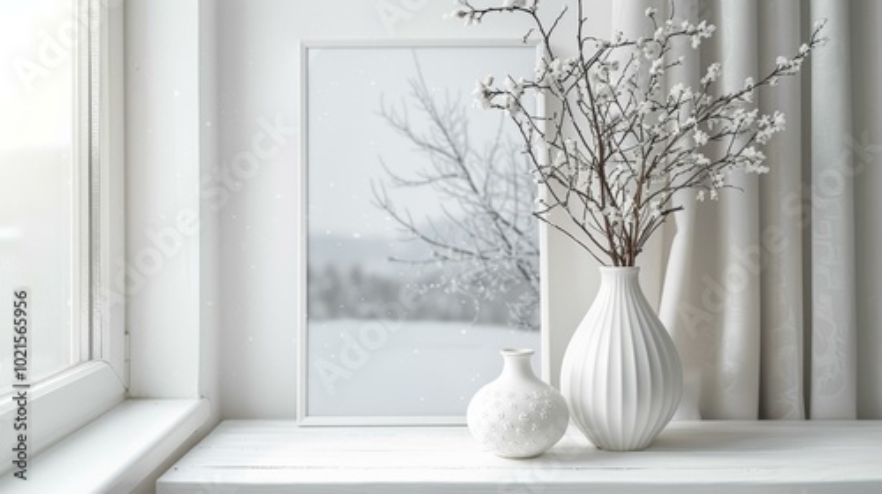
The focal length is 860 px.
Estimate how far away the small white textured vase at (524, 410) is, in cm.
128.1
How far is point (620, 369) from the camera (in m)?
1.333
